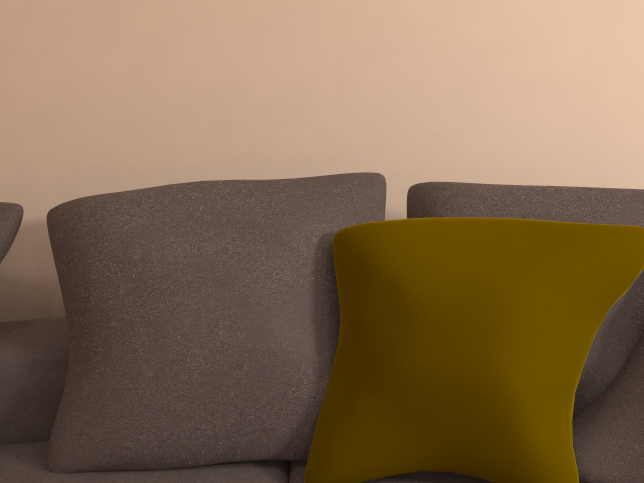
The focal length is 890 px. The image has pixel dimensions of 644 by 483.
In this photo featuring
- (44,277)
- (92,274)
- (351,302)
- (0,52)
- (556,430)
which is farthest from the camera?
(44,277)

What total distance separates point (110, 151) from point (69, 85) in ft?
0.64

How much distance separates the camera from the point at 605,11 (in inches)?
93.7

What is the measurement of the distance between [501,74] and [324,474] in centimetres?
124

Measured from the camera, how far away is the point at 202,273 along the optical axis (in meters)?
1.86

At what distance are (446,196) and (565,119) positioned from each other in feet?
1.86

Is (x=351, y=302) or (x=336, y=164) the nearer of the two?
(x=351, y=302)

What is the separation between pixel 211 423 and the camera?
6.01 ft

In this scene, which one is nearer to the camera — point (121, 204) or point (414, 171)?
point (121, 204)

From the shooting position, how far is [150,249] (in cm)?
189

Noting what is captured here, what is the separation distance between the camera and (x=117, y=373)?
1.86 meters

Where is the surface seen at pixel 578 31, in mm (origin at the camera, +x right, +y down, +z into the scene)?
(690, -564, 2390)

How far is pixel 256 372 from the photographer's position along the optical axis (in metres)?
1.81

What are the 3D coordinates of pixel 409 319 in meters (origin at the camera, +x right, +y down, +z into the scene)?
(0.17, 0.15, 1.66)

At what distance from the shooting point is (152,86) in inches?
94.2

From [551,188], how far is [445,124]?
0.51 m

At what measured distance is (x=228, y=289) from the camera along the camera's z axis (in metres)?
1.84

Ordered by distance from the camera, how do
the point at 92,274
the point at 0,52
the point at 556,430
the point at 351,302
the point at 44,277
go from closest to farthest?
the point at 556,430, the point at 351,302, the point at 92,274, the point at 0,52, the point at 44,277

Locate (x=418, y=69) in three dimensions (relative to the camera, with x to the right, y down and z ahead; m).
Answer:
(0.26, -0.46, 2.40)

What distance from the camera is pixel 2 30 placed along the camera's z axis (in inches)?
92.4

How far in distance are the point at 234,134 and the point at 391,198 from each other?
46cm

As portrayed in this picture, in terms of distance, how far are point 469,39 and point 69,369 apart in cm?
132

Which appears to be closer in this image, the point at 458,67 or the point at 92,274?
the point at 92,274
